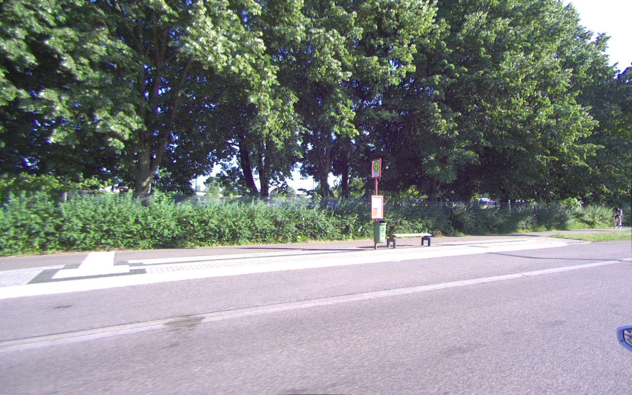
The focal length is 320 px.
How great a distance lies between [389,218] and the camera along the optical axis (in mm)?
15363

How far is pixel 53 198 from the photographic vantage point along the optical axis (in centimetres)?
1028

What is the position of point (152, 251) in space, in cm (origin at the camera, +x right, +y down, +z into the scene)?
(-478, 142, 932)

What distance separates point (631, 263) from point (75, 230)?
1662 cm

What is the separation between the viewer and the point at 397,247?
10943 mm

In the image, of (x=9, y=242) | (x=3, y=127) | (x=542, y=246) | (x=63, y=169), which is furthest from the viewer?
(x=542, y=246)

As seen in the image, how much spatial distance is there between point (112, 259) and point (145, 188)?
650 centimetres

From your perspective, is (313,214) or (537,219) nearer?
(313,214)

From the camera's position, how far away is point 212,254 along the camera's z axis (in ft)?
28.5

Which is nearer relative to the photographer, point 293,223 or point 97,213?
point 97,213

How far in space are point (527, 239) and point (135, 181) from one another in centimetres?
1716

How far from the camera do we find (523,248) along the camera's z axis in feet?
42.0

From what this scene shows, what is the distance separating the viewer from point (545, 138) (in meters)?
15.7

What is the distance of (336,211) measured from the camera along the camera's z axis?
1447 centimetres

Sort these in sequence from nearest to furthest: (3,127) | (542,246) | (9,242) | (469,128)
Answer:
(9,242)
(3,127)
(542,246)
(469,128)

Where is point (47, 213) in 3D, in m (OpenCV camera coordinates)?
(-7.79, 0.38, 9.31)

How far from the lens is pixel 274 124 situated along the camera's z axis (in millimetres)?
11596

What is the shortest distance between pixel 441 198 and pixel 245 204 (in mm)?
14787

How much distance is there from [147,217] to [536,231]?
21.4m

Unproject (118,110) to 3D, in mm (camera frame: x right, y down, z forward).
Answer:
(-5630, -2434, 9145)

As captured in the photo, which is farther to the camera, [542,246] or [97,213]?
[542,246]

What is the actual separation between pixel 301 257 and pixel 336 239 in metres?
5.00

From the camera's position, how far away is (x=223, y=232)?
38.1 feet
